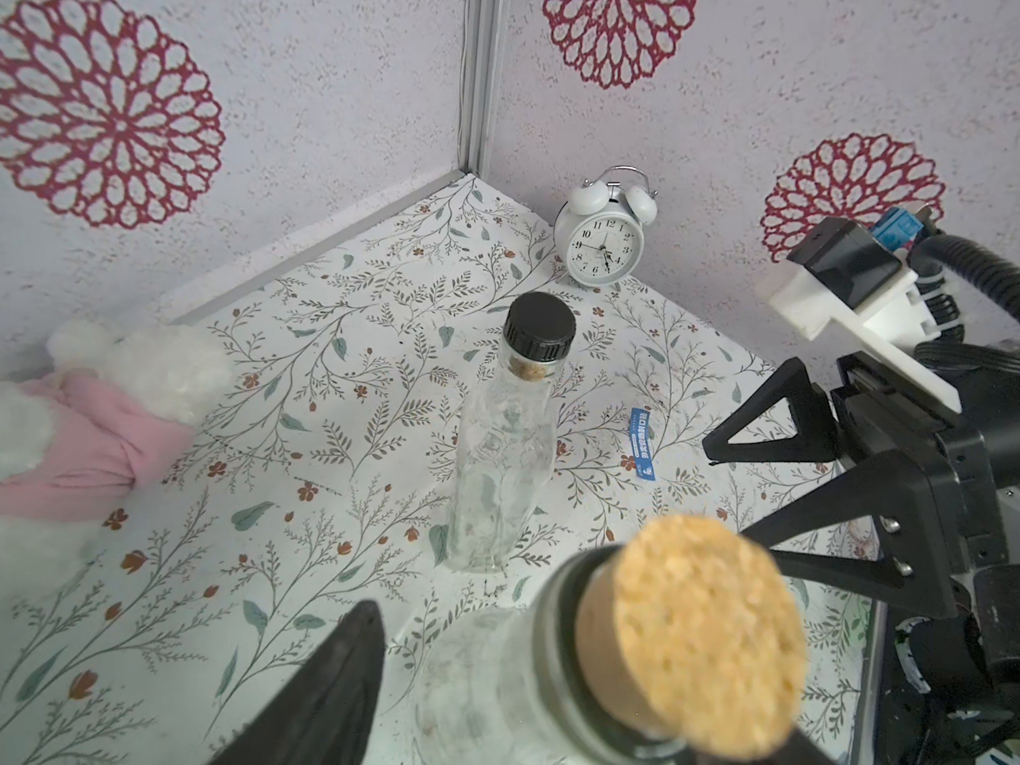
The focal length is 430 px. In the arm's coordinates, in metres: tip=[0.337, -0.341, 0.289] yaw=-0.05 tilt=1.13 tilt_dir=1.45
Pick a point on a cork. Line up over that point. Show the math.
Cork: at (692, 630)
Going straight down, the gripper lands at: (465, 697)
Offset right in the picture: about 0.012 m
Offset up in the picture: about -0.009 m (measured parallel to the ground, though from here the point appears above the landing spot)
Picture right, in the arm's axes = (cos(yaw), sin(yaw)) = (cos(-0.05), sin(-0.05)) = (0.999, -0.050)
Picture up, in the arm's axes = (-sin(yaw), cos(yaw)) = (0.050, 0.999)
Move = offset right * picture right + offset up * picture up = 0.012 * (0.999, -0.050) + (-0.009) * (0.050, 0.999) = (0.012, -0.010) m
Target = tip + move = (0.337, -0.341) + (0.012, -0.010) = (0.349, -0.351) m
Distance to move = sqrt(0.012^2 + (-0.010)^2) = 0.016 m
Lined up before moving (within 0.02 m)? 0.016 < 0.02, so yes
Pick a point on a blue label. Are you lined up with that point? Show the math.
Blue label: at (642, 442)
Going straight down, the gripper lands at: (465, 697)
Offset right in the picture: about 0.172 m
Offset up in the picture: about 0.214 m
Picture right, in the arm's axes = (cos(yaw), sin(yaw)) = (cos(-0.05), sin(-0.05)) = (0.999, -0.050)
Picture up, in the arm's axes = (-sin(yaw), cos(yaw)) = (0.050, 0.999)
Move = offset right * picture right + offset up * picture up = 0.172 * (0.999, -0.050) + 0.214 * (0.050, 0.999) = (0.183, 0.205) m
Target = tip + move = (0.337, -0.341) + (0.183, 0.205) = (0.520, -0.136) m
Distance to move = sqrt(0.183^2 + 0.205^2) = 0.275 m
Lined up (within 0.02 m)? 0.275 >= 0.02, so no
